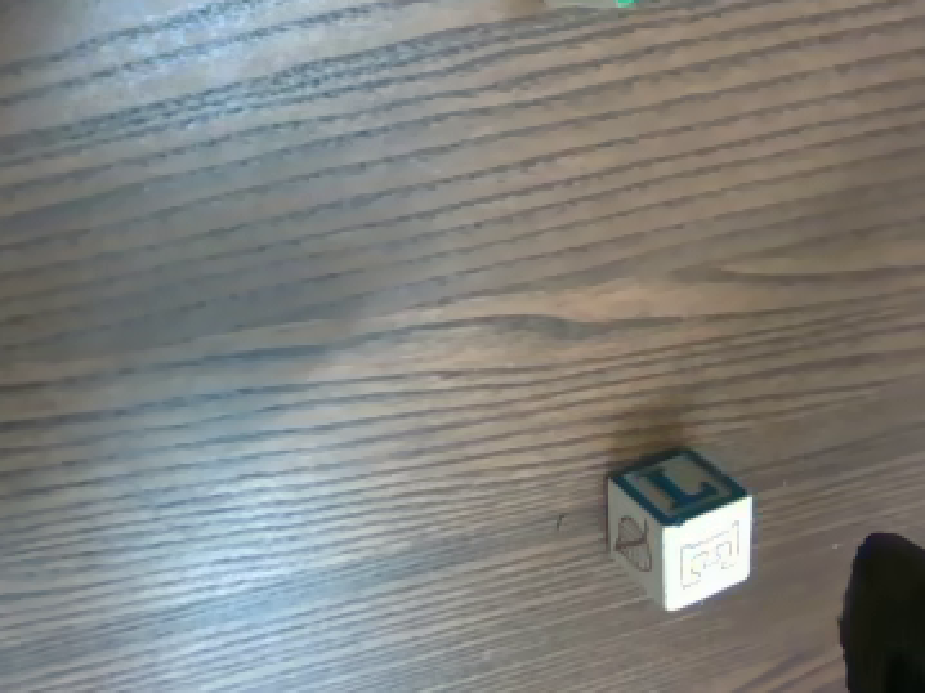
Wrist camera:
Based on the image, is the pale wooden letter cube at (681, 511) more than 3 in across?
no
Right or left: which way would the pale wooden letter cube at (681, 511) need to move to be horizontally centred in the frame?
left
